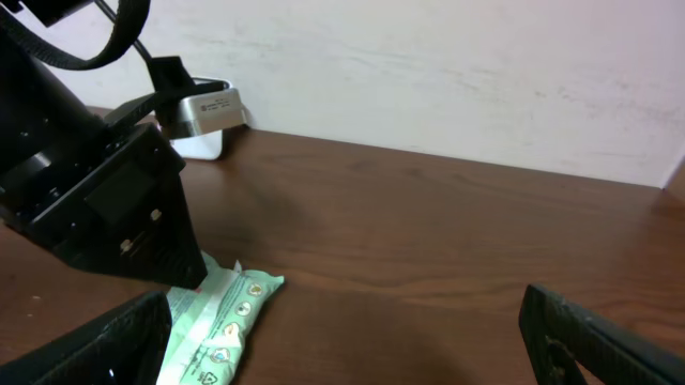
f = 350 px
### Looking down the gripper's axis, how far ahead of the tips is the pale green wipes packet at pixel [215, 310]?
11.9 cm

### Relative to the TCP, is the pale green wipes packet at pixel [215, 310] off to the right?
no

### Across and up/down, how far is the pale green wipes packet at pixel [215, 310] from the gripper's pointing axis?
left by 9.0 cm, then down by 11.1 cm

